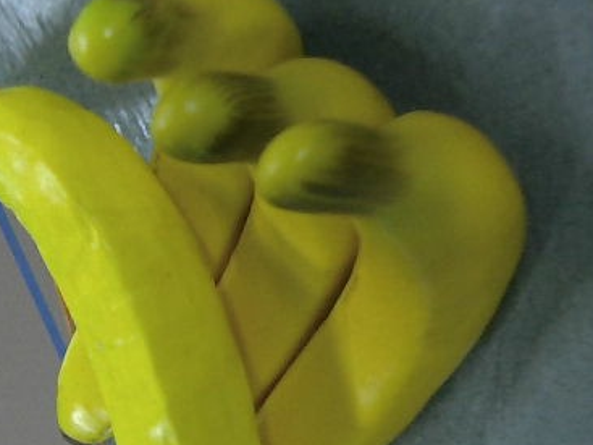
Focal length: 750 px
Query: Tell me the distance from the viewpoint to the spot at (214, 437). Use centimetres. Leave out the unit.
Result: 21.2
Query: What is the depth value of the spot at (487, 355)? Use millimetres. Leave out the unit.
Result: 209
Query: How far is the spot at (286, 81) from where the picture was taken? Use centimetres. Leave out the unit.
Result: 15.7
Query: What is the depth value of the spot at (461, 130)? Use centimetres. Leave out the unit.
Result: 15.9
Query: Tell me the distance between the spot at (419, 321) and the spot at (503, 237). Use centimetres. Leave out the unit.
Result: 3.3
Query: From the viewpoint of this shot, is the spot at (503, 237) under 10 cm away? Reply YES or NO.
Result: NO
